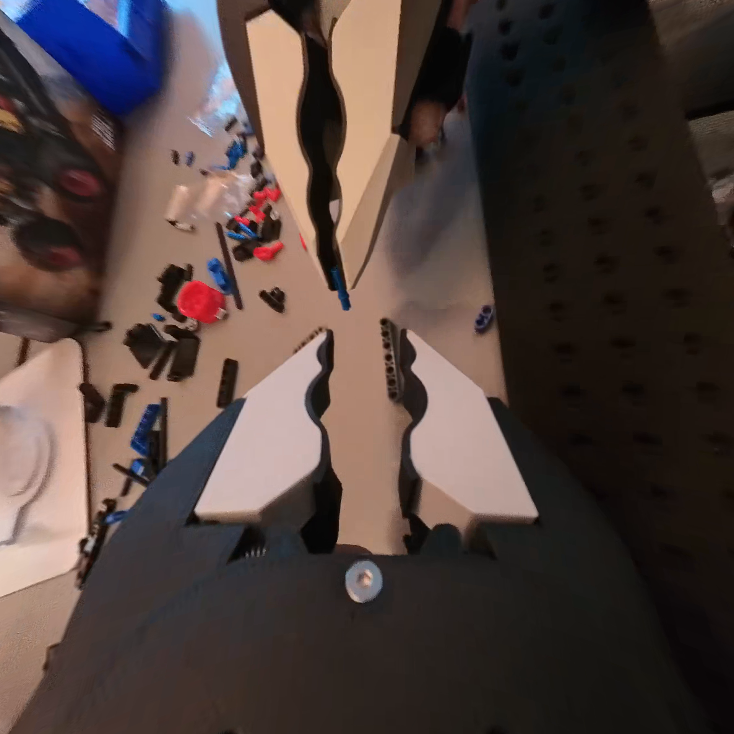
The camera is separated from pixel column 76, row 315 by 304 mm.
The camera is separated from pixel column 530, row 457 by 75 mm.
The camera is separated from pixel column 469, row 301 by 191 mm.
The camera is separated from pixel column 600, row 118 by 165 mm.
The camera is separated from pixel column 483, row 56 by 200 mm.
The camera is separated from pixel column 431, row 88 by 117 mm.
